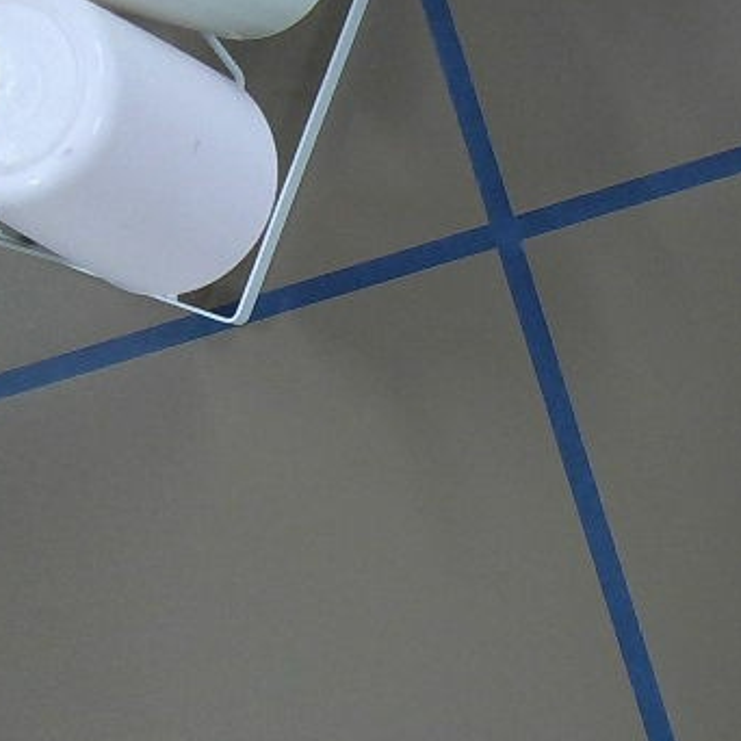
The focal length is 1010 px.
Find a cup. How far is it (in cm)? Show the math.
Pixel: (61, 118)
Edge pixels: (34, 239), (149, 35)
Size in the image = sqrt((149 - 34)^2 + (239 - 35)^2) = 234 px
Actual size: about 6.0 cm
Depth = focal length * actual size / size in the image = 1010 * 6.0 / 234 = 25.9 cm
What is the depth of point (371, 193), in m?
0.399
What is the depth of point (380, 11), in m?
0.399
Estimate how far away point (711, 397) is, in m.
0.394
